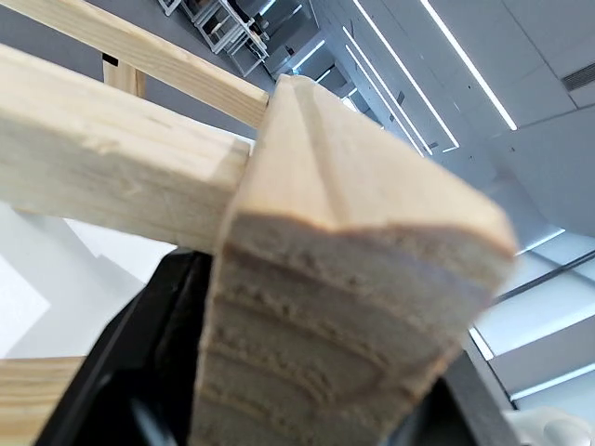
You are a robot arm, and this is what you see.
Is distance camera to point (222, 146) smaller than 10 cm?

yep

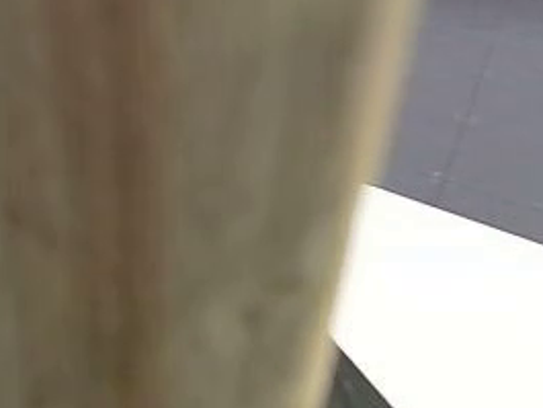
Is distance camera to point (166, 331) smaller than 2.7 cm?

nope

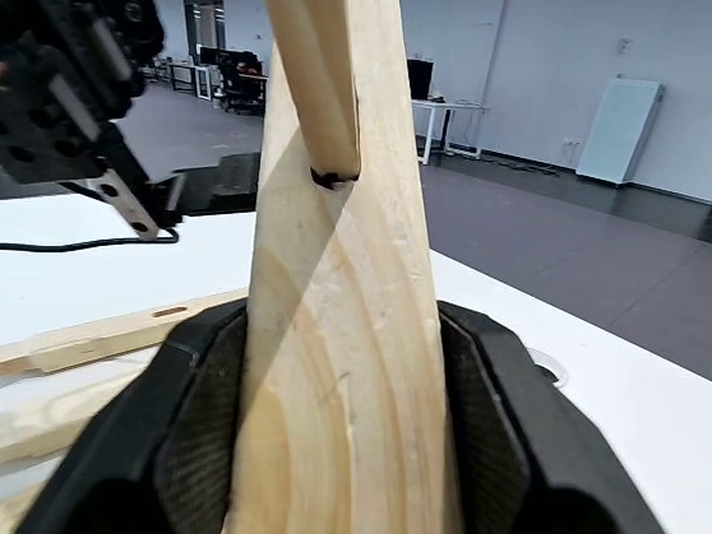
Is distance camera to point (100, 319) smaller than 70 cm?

yep

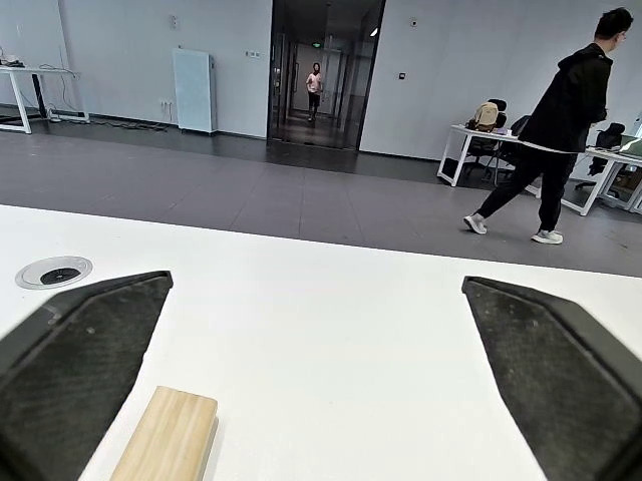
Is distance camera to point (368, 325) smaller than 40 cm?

yep

